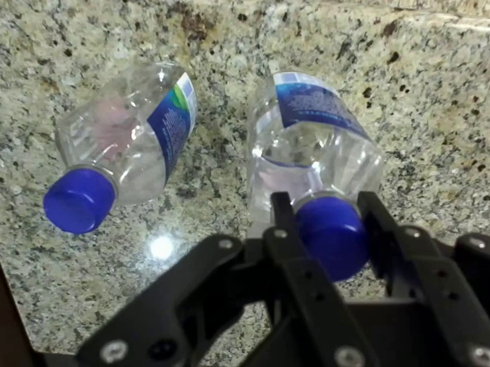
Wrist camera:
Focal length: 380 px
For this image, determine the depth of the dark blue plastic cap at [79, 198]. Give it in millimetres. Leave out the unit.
185

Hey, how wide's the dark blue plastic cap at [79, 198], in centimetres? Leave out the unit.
2.9

